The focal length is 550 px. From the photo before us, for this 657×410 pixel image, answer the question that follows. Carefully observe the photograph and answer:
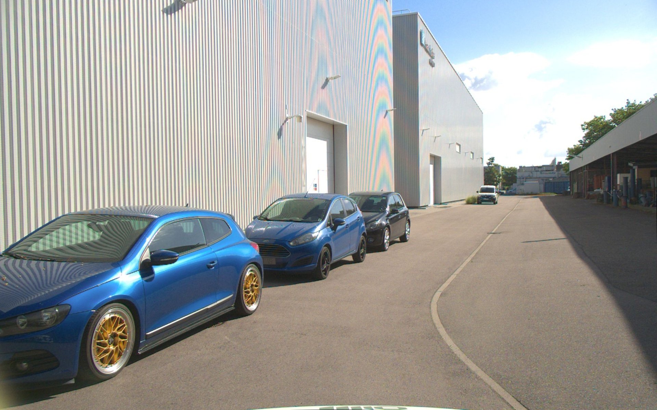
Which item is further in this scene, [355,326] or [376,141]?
[376,141]

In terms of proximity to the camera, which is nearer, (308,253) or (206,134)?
(308,253)

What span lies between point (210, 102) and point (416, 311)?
965cm

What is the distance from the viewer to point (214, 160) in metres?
15.1

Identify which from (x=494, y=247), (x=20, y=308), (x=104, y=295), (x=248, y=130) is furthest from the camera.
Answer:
(x=248, y=130)

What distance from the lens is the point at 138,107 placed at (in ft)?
39.9

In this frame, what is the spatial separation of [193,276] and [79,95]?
21.3 feet

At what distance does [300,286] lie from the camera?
9.07 metres

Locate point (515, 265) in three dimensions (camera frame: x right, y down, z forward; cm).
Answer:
(371, 124, 1130)

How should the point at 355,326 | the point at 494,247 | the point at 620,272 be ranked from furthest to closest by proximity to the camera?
the point at 494,247 > the point at 620,272 > the point at 355,326

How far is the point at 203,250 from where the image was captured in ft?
20.0

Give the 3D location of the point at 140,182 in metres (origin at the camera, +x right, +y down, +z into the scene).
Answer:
(-4.29, -0.39, 12.21)

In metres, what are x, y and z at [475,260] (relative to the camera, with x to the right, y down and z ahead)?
(3.23, 1.27, 12.63)

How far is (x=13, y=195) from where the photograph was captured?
924cm

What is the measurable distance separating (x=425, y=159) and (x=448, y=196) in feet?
44.6

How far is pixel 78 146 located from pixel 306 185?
11.3 metres

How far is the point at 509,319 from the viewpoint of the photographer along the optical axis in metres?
6.70

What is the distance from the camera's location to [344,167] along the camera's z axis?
1030 inches

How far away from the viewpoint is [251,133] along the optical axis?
17.1 m

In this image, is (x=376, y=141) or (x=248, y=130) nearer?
(x=248, y=130)

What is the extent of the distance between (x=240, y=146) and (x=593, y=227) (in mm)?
12932

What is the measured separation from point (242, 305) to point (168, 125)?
7.56 m

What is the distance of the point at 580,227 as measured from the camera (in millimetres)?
20364
